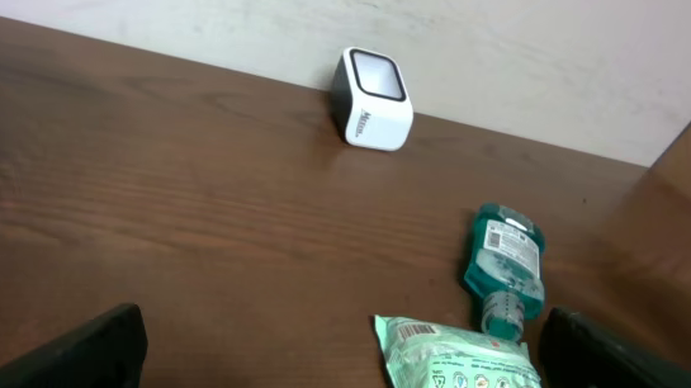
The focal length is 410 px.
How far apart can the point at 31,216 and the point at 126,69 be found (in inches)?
10.00

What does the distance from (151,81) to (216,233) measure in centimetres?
24.5

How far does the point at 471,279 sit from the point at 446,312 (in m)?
0.04

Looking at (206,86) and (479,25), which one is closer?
(206,86)

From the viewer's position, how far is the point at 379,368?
28.2 centimetres

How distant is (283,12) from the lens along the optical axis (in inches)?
21.11

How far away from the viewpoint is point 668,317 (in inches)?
18.41

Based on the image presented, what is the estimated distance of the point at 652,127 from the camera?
0.87 metres

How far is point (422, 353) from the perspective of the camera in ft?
0.85

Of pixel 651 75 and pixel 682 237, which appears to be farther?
pixel 651 75

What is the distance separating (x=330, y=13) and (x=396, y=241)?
33.7 cm

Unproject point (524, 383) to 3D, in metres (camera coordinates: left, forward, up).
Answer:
(-0.119, 0.277, -0.126)

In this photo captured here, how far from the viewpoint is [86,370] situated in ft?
0.25

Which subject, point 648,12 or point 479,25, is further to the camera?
point 648,12

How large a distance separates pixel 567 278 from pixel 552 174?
0.944 feet

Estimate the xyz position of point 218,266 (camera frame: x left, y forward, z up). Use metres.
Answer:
(0.092, 0.300, -0.053)

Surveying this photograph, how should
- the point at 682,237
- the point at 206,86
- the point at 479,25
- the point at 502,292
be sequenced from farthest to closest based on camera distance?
the point at 682,237 > the point at 479,25 > the point at 206,86 > the point at 502,292

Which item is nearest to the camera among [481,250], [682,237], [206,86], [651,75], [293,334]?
[293,334]

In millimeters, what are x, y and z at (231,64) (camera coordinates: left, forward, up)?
(158, 562, 180)

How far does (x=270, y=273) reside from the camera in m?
0.31

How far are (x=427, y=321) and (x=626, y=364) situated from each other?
275 millimetres

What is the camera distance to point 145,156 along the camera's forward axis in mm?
363

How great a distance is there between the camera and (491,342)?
0.958 ft
